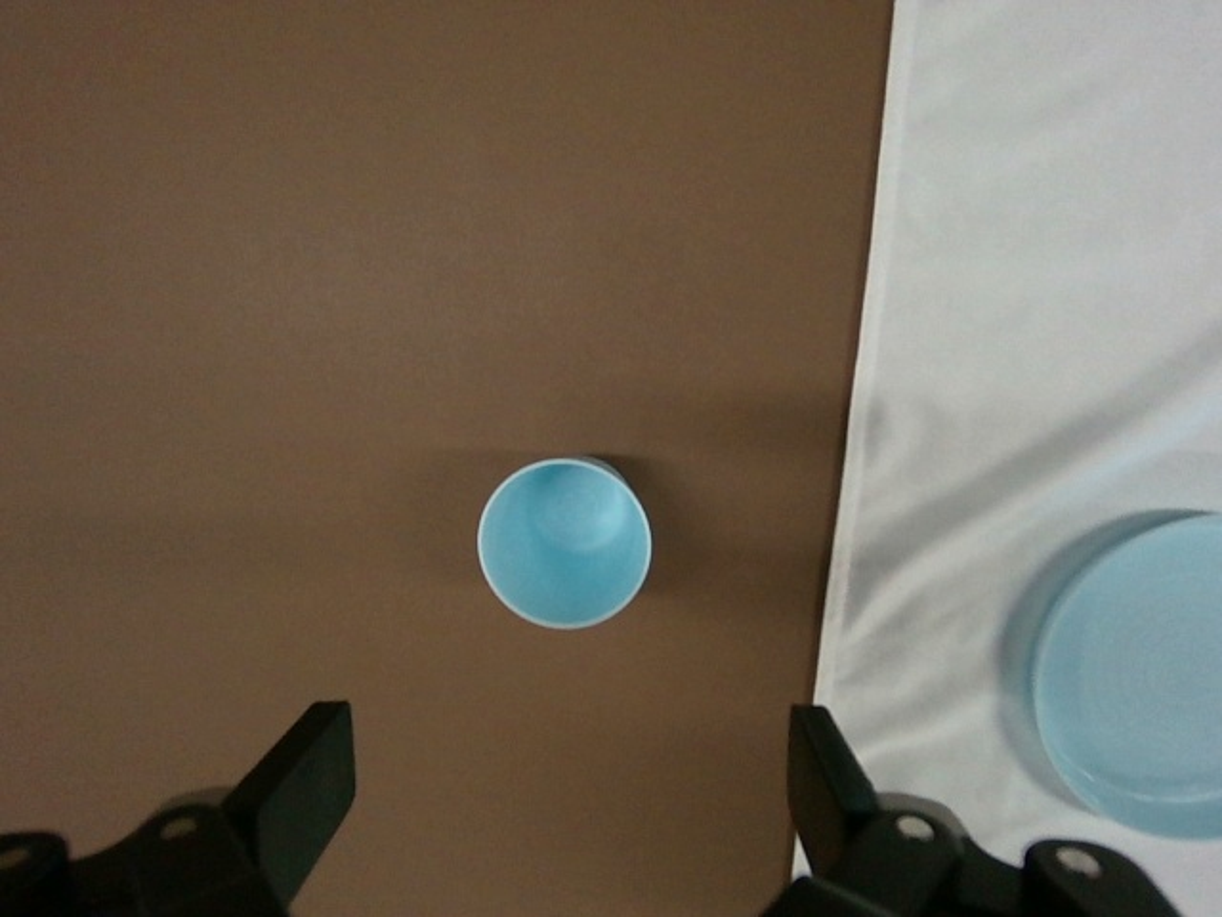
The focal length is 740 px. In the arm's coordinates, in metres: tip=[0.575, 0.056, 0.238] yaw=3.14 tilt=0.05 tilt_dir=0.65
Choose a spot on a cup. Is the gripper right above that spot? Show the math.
Cup: at (566, 543)
Spot straight below the gripper: (614, 530)
Error right in the image ≈ -0.027 m
Error up in the image ≈ -0.007 m
Image right, in the arm's axes = (cos(yaw), sin(yaw)) = (cos(3.14), sin(3.14)) = (-1.000, 0.002)
Image up, in the arm's axes = (-sin(yaw), cos(yaw)) = (-0.002, -1.000)
Move = error right × image right + error up × image up = -0.027 × (-1.000, 0.002) + (-0.007) × (-0.002, -1.000) = (0.027, 0.007) m
New position = tip + move = (0.575, 0.056) + (0.027, 0.007) = (0.602, 0.063) m
Length of the move = √(0.027² + 0.007²) = 0.028 m
Lined up (within 0.02 m)? 0.028 ≥ 0.02, so no
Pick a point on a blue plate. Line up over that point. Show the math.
Blue plate: at (1127, 663)
Spot straight below the gripper: (614, 530)
Error right in the image ≈ 0.281 m
Error up in the image ≈ -0.082 m
Image right, in the arm's axes = (cos(yaw), sin(yaw)) = (cos(3.14), sin(3.14)) = (-1.000, 0.002)
Image up, in the arm's axes = (-sin(yaw), cos(yaw)) = (-0.002, -1.000)
Move = error right × image right + error up × image up = 0.281 × (-1.000, 0.002) + (-0.082) × (-0.002, -1.000) = (-0.281, 0.083) m
New position = tip + move = (0.575, 0.056) + (-0.281, 0.083) = (0.294, 0.139) m
Length of the move = √((-0.281)² + 0.083²) = 0.293 m
Lined up before moving (within 0.02 m)? 0.293 ≥ 0.02, so no
